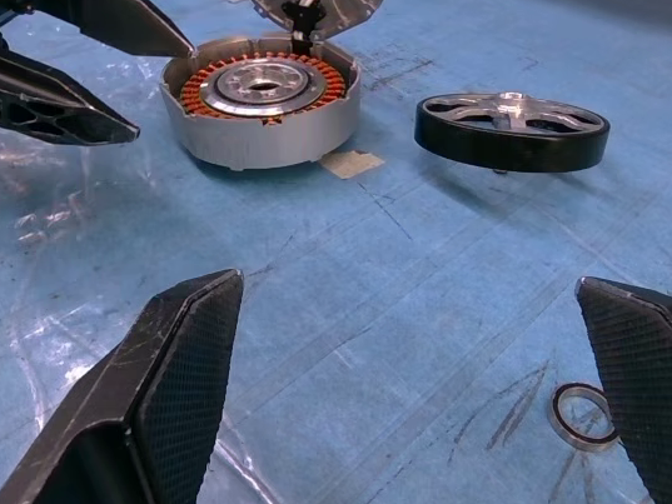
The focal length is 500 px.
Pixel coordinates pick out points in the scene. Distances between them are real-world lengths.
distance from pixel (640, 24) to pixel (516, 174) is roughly 23.8 cm
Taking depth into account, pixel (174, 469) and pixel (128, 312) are 12.5 cm apart.
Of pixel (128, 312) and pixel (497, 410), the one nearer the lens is pixel (497, 410).
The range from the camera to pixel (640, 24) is 36.0 cm.
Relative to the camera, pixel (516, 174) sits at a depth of 23.1 cm.
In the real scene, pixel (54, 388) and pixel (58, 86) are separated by 9.9 cm, point to point.
